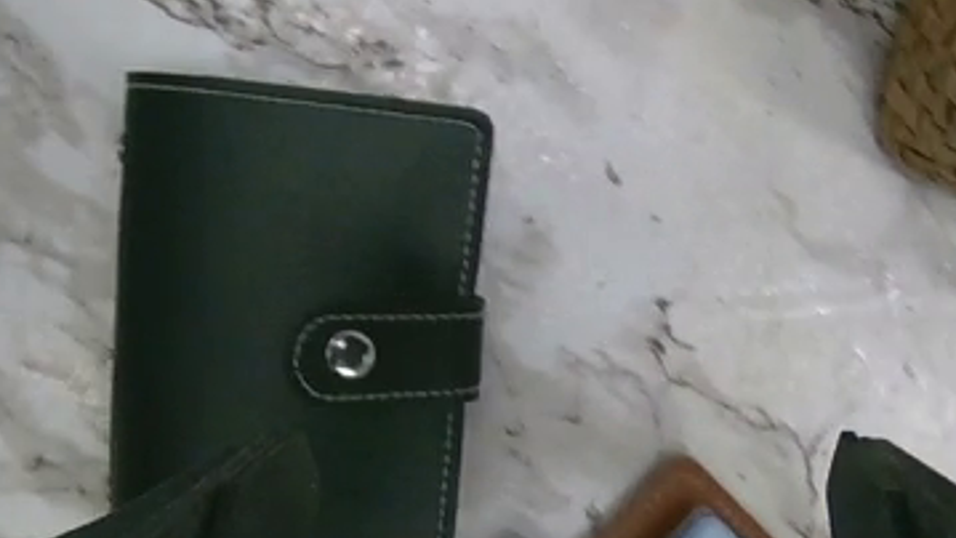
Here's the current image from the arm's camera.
**If the right side of the image is trimmed away right up to the gripper, is the metal snap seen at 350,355 removed?**
No

**Would panning the wrist camera slightly right bring the black card holder seen at 302,225 nearer the image centre?**
No

